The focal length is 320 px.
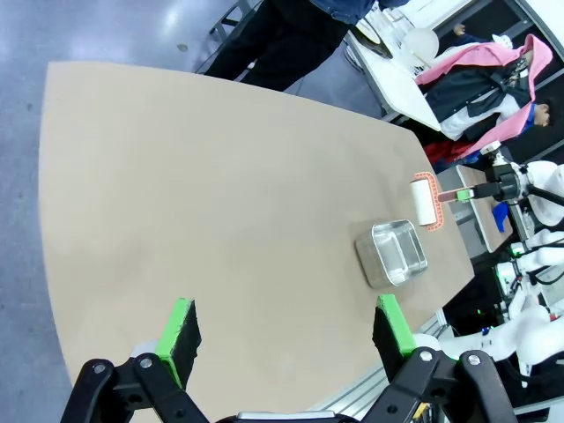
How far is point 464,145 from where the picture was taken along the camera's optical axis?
183.7 centimetres

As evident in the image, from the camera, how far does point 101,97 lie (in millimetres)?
406

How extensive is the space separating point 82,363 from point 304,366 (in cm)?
30.6

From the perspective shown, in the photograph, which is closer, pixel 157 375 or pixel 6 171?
pixel 157 375

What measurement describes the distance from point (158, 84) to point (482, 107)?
5.810ft

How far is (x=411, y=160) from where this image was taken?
0.997 m

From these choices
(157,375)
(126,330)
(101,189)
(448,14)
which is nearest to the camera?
(157,375)

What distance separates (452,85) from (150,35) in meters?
1.808

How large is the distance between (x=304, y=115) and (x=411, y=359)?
2.189ft

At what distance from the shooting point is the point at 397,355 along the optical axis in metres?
0.109

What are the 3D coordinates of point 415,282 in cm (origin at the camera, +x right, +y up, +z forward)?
(32.2, -15.8, 71.4)

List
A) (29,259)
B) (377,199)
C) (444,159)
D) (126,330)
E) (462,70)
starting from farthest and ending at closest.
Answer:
(444,159), (462,70), (29,259), (377,199), (126,330)

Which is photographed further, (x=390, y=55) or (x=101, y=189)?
(x=390, y=55)

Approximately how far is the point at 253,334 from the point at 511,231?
2688 mm

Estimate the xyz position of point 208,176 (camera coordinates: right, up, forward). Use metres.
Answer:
(-0.110, 0.060, 0.473)

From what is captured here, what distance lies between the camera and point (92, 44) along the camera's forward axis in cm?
131.4

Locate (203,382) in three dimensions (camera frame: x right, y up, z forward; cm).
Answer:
(-9.4, -20.1, 34.3)

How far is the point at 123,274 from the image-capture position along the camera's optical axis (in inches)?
13.42

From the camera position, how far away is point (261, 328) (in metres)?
0.424

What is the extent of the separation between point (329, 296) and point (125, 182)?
365mm

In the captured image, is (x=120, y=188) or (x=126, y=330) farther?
(x=120, y=188)

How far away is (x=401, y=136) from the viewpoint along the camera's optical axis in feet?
3.410

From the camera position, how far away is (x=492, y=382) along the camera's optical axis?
0.080 meters
